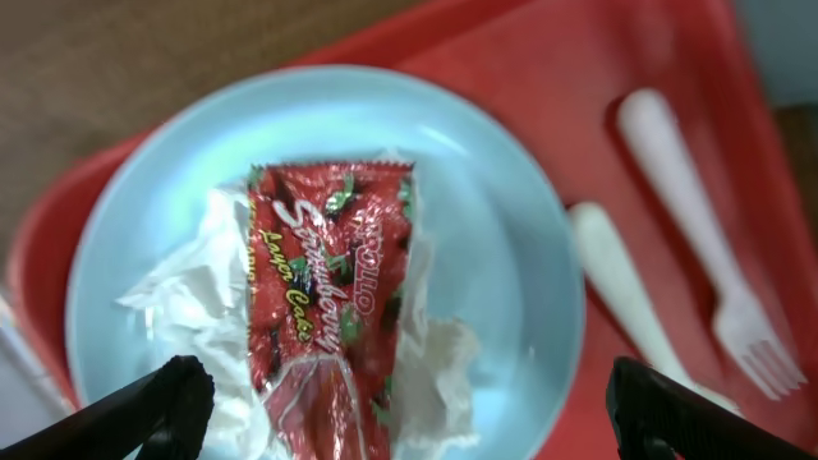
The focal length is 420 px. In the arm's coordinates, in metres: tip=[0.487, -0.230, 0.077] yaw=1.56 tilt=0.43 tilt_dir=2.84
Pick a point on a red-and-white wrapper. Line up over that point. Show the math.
Red-and-white wrapper: at (325, 294)
Going straight down, the gripper lands at: (390, 327)
Gap right in the picture: about -0.021 m
Gap up in the picture: about 0.011 m
Picture right, in the arm's axes = (cos(yaw), sin(yaw)) = (cos(1.56), sin(1.56)) = (0.011, 1.000)
Picture up, in the arm's axes = (-sin(yaw), cos(yaw)) = (-1.000, 0.011)
Move = gap right * picture right + gap up * picture up = -0.021 * (0.011, 1.000) + 0.011 * (-1.000, 0.011) = (-0.011, -0.021) m
Target = tip + move = (0.487, -0.230) + (-0.011, -0.021) = (0.476, -0.251) m
Distance to move = sqrt((-0.011)^2 + (-0.021)^2) = 0.024 m
Lined up before moving (within 0.02 m)? 0.024 >= 0.02, so no
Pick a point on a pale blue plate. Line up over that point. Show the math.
Pale blue plate: at (497, 219)
Going straight down, the gripper lands at: (390, 327)
Gap right in the picture: about 0.047 m
Gap up in the picture: about 0.036 m
Picture right, in the arm's axes = (cos(yaw), sin(yaw)) = (cos(1.56), sin(1.56)) = (0.011, 1.000)
Picture up, in the arm's axes = (-sin(yaw), cos(yaw)) = (-1.000, 0.011)
Move = gap right * picture right + gap up * picture up = 0.047 * (0.011, 1.000) + 0.036 * (-1.000, 0.011) = (-0.035, 0.047) m
Target = tip + move = (0.487, -0.230) + (-0.035, 0.047) = (0.452, -0.183) m
Distance to move = sqrt((-0.035)^2 + 0.047^2) = 0.059 m
Lined up before moving (within 0.02 m)? 0.059 >= 0.02, so no
